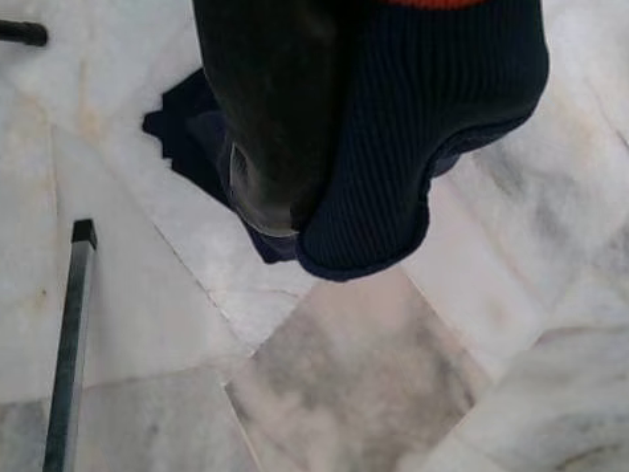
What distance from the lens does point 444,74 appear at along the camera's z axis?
0.069 m

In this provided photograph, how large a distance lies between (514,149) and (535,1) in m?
0.636

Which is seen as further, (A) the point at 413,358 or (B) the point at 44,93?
(A) the point at 413,358

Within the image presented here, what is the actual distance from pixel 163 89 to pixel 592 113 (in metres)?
0.521

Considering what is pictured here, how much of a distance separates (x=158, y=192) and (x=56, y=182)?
11.2 centimetres

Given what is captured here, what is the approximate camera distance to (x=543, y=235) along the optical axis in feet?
2.279

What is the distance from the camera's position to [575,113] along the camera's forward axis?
26.16 inches

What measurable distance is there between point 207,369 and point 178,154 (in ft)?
0.888

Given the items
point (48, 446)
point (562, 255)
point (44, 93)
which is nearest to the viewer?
point (48, 446)

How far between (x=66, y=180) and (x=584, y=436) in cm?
79.2

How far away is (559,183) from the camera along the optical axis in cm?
68.2

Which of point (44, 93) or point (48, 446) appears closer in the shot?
point (48, 446)

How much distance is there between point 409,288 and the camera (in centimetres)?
68.6

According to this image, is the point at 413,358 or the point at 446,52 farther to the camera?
the point at 413,358

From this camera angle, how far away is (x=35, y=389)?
2.108 feet

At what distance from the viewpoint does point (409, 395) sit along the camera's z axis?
720 millimetres

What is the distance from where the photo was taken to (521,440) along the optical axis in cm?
76.3

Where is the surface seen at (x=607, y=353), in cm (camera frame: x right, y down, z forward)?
(41.7, 16.6, 75.0)

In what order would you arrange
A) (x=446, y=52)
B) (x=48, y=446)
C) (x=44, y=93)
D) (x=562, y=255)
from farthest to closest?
(x=562, y=255) → (x=44, y=93) → (x=48, y=446) → (x=446, y=52)

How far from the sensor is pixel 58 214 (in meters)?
0.604

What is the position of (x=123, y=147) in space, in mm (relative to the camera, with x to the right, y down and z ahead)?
(-215, -100, 600)

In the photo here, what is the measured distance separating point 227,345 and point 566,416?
19.78 inches

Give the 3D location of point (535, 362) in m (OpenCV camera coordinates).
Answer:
(0.309, 0.176, 0.736)
